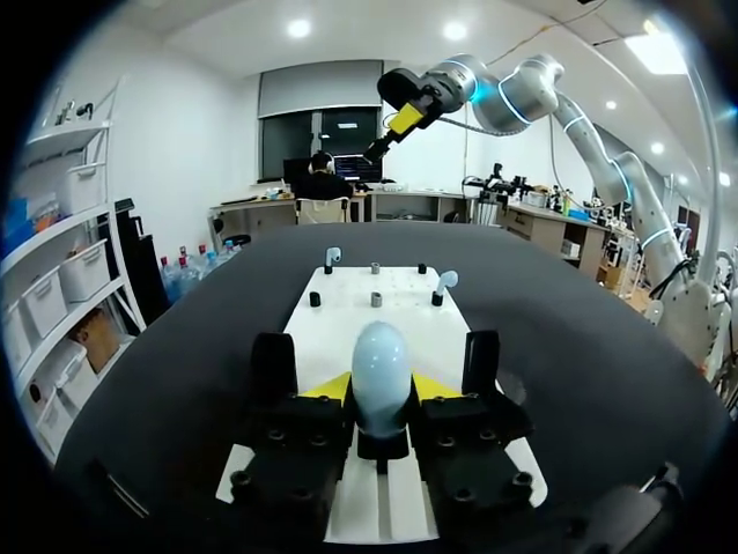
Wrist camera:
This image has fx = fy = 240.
additional distance the surface at (236, 97) beyond the surface at (220, 316) ... 1.89m
the surface at (518, 191) range from camera ... 1.74m
the surface at (567, 265) depth from viewpoint ... 0.37m
the surface at (567, 265) ↔ the surface at (220, 316) distance ... 0.58m
the surface at (236, 97)–the surface at (454, 142) distance ... 2.81m
the surface at (315, 108) depth ... 2.39m
3D distance between the surface at (518, 191) and the surface at (315, 108) ... 2.44m
